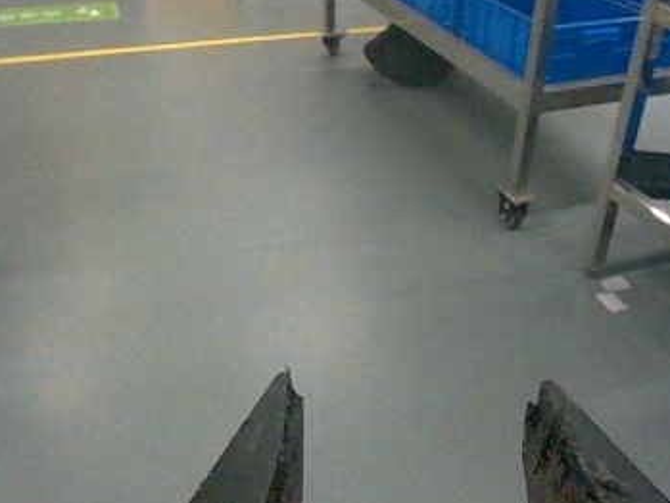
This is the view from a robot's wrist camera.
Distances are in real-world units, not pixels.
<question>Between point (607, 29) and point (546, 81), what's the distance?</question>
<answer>Point (607, 29) and point (546, 81) are 0.7 feet apart.</answer>
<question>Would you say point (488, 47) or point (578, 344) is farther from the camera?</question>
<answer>Between point (488, 47) and point (578, 344), the object deeper in the scene is point (488, 47).</answer>
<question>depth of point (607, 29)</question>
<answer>The camera sees point (607, 29) at a depth of 6.3 feet.</answer>
